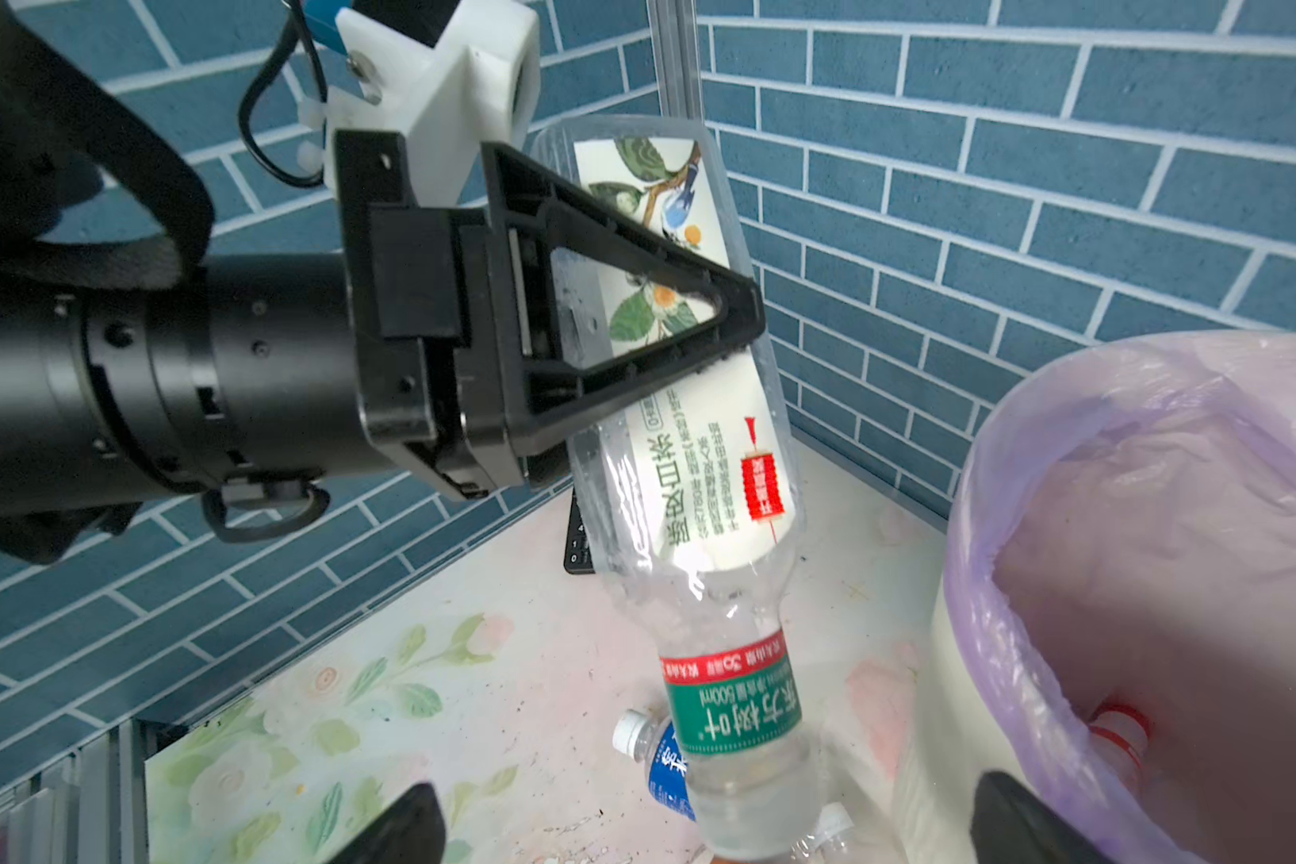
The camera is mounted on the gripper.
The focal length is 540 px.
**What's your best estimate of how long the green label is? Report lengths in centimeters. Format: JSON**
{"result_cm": 3.7}

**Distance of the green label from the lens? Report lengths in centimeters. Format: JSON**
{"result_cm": 15.2}

